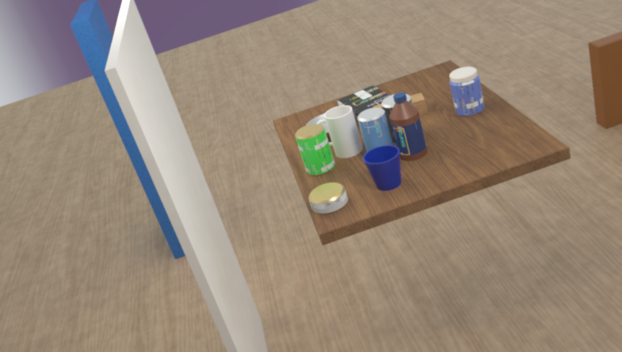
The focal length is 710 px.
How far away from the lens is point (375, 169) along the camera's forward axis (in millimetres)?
1566

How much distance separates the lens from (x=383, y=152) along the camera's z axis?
162.6 centimetres

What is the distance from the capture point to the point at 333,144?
1.804 meters

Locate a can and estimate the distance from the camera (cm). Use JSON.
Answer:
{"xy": [315, 149], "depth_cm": 171.9}

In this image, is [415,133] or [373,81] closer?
[415,133]

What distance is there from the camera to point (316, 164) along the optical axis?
1.737 metres

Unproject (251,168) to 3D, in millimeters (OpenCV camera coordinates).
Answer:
(-296, -38, 3532)

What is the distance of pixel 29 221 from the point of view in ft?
12.217

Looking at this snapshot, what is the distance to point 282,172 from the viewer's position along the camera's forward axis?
3394mm

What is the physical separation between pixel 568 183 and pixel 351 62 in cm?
208.8

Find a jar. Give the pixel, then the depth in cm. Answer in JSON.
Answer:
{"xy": [466, 92], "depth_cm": 177.0}

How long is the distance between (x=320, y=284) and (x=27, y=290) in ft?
4.537

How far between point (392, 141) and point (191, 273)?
1.384 meters

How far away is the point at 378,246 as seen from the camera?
8.656 ft

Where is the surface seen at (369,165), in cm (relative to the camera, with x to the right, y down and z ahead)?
(12.8, -2.3, 157.1)

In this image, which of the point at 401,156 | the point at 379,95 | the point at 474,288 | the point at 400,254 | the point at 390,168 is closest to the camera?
the point at 390,168

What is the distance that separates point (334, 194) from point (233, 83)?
329.5cm

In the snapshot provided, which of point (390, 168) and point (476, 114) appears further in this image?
point (476, 114)

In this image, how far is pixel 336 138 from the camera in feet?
5.836
